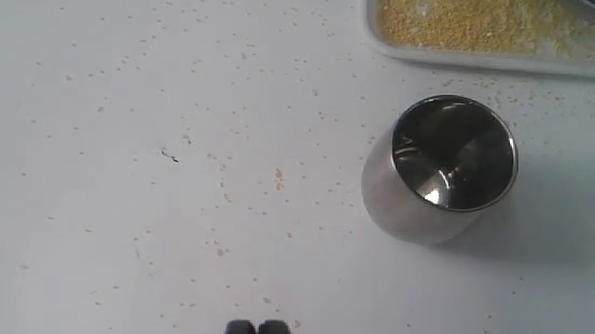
**Question:** Depth reading at the small steel cup seen at (442, 166)? (Unit: millimeters)
**Answer:** 336 mm

**Question:** What would you say the width of the small steel cup seen at (442, 166) is? (Unit: millimeters)
**Answer:** 87 mm

**Question:** How far does the camera sit from the tray seen at (528, 64)? (Unit: millimeters)
**Answer:** 370 mm

